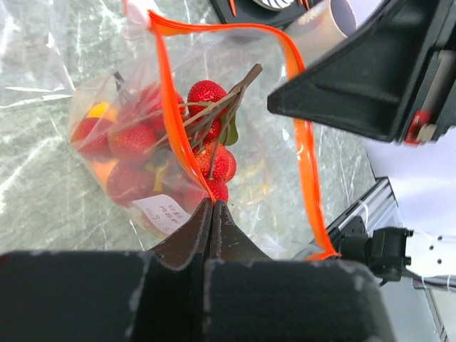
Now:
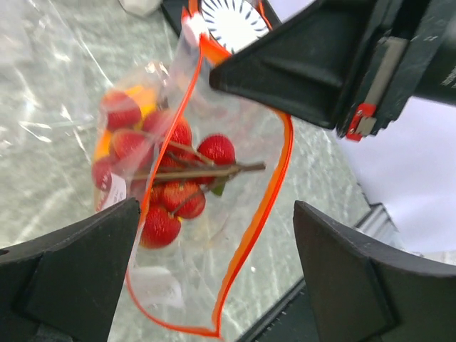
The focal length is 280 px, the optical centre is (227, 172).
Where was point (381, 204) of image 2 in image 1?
[387, 178]
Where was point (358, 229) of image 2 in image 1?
[362, 202]
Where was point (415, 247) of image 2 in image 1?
[412, 225]
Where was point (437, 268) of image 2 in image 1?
on the gripper
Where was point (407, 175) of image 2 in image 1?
[420, 151]
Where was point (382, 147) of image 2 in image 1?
hidden
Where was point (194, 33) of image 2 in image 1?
moved
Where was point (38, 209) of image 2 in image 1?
[21, 158]
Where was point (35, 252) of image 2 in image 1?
on the gripper
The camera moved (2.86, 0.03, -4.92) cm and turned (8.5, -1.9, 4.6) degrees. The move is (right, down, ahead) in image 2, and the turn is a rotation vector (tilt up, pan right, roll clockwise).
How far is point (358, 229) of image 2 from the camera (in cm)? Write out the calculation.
Same point in image 1: (362, 202)
Lens distortion: small
Corrected for the turn = (362, 202) rotated by (-8.5, 1.9, -4.6) degrees = (381, 234)
Disparity in x = 381 - 358 = 23 px
Pixels from centre = 381 - 227 = 154 px
Depth = (focal length * move right - pixels from centre * move ahead) / disparity = (280 * 2.86 - 154 * (-4.92)) / 23 = (800.8 - (-757.68)) / 23 = 1558.48 / 23 = 67.8 cm
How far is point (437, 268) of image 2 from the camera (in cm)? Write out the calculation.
Same point in image 1: it moves with the camera, so can't triangulate
Depth by eye ≈ 6.3 cm
